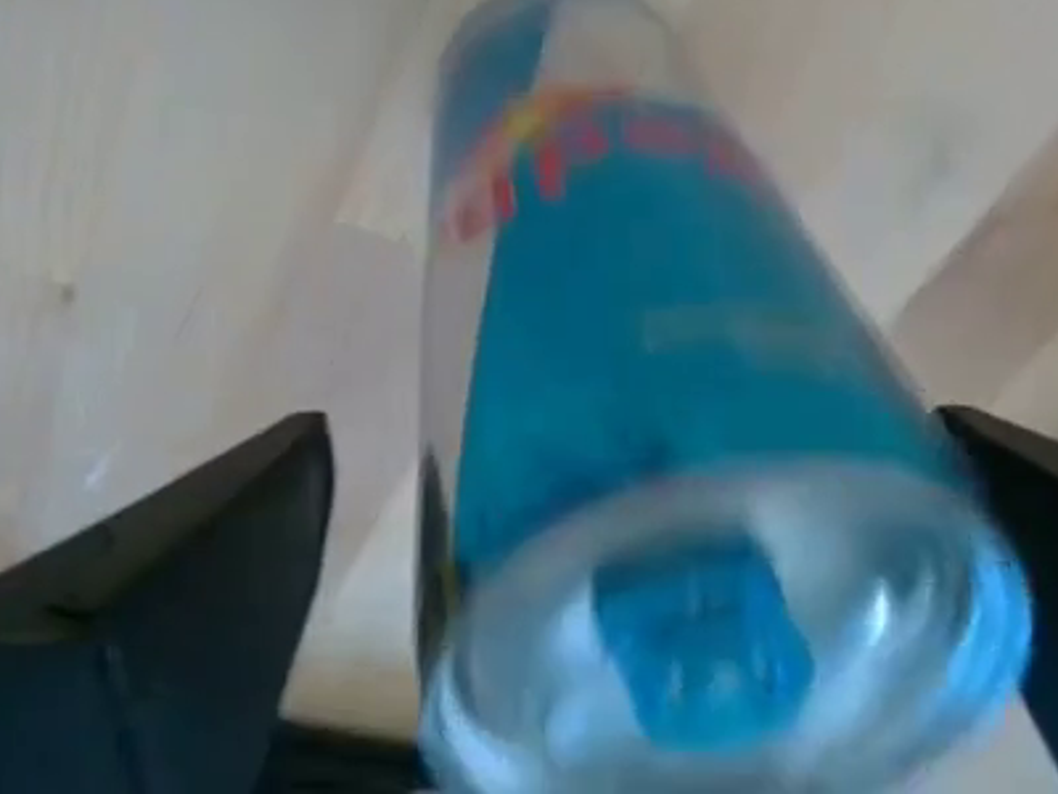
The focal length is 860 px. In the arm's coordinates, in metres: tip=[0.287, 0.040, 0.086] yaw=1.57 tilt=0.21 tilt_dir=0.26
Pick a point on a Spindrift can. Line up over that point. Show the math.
Spindrift can: pixel (731, 620)
Spot straight below the gripper: (620, 462)
Error right in the picture: about 0.004 m
Error up in the picture: about 0.016 m (measured parallel to the ground, though from here the point appears below the landing spot)
Picture right, in the arm's axes = (cos(yaw), sin(yaw)) = (cos(1.57), sin(1.57)) = (0.001, 1.000)
Picture up, in the arm's axes = (-sin(yaw), cos(yaw)) = (-1.000, 0.001)
Move = error right * picture right + error up * picture up = 0.004 * (0.001, 1.000) + 0.016 * (-1.000, 0.001) = (-0.016, 0.004) m
New position = tip + move = (0.287, 0.040) + (-0.016, 0.004) = (0.271, 0.044) m
Length of the move = sqrt((-0.016)^2 + 0.004^2) = 0.016 m
Lined up to begin with (within 0.02 m)? 0.016 < 0.02, so yes
